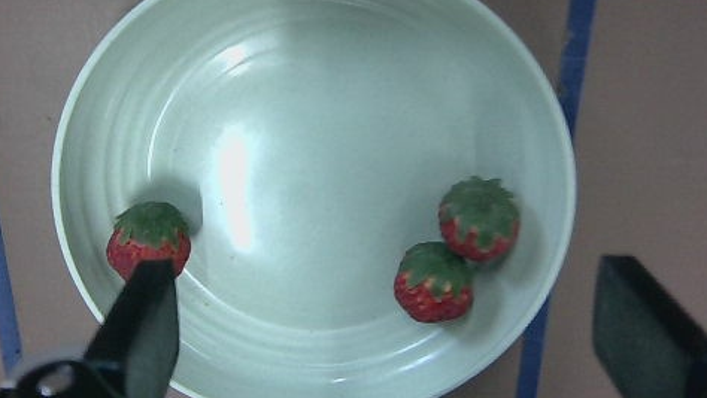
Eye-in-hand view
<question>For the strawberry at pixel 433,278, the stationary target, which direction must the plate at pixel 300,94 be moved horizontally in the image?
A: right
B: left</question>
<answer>A</answer>
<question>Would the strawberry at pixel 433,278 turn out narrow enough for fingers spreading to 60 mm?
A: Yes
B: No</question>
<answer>A</answer>
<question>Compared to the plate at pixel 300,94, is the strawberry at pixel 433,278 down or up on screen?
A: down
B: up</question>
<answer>A</answer>
